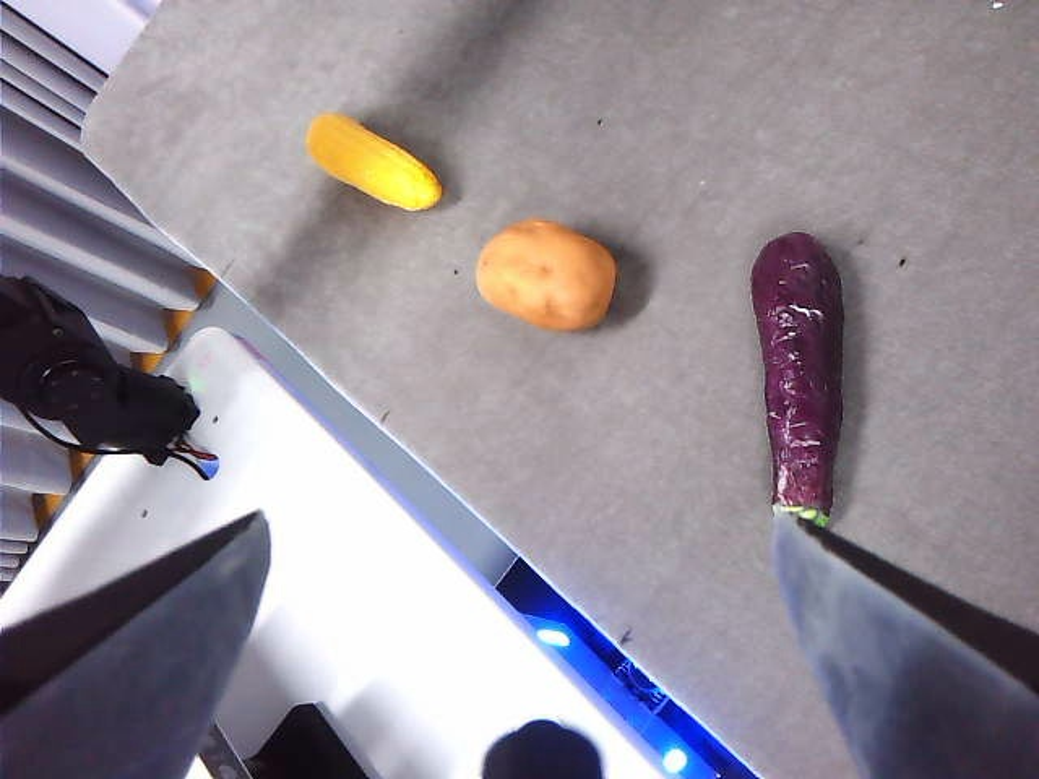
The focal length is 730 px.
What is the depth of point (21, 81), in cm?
119.8
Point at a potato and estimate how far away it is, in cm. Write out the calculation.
Pixel: (547, 273)
Opposite edges: (484, 246), (611, 304)
Apparent span = √((611 − 484)² + (304 − 246)²) = 140 px
Physical span ≈ 8.6 cm
Depth = focal length × physical span ÷ apparent span = 730 × 8.6 ÷ 140 = 44.8 cm
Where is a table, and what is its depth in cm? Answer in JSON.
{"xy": [650, 98], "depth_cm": 48.6}
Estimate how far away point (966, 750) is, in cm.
8.6
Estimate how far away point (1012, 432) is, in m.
0.350
